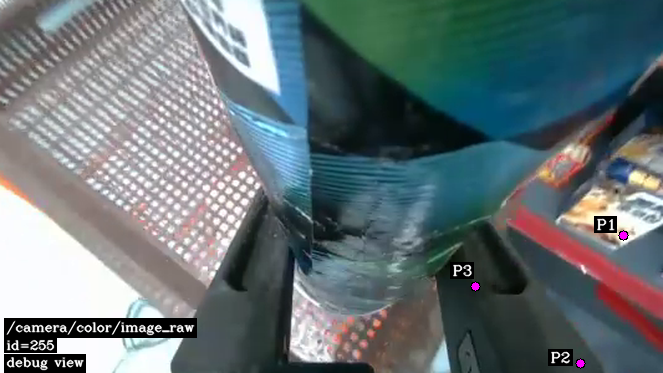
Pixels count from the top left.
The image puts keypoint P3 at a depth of 8.3 cm.
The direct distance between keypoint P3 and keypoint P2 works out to 2.1 cm.
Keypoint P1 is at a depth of 66.4 cm.
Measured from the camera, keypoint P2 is 6.9 cm away.
